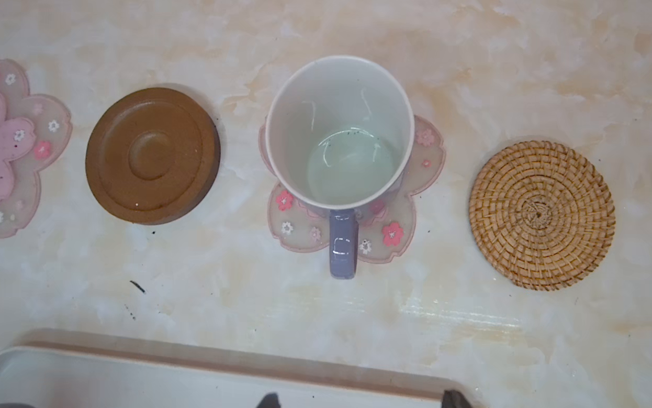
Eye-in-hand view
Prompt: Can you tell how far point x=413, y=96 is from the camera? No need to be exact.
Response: 30 cm.

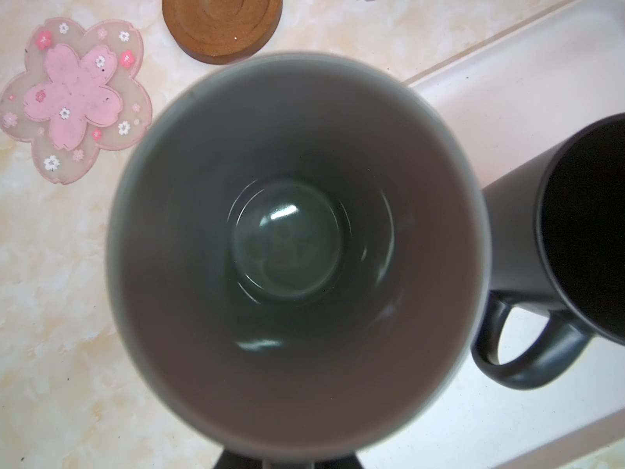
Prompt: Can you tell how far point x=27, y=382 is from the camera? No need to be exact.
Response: 20 cm.

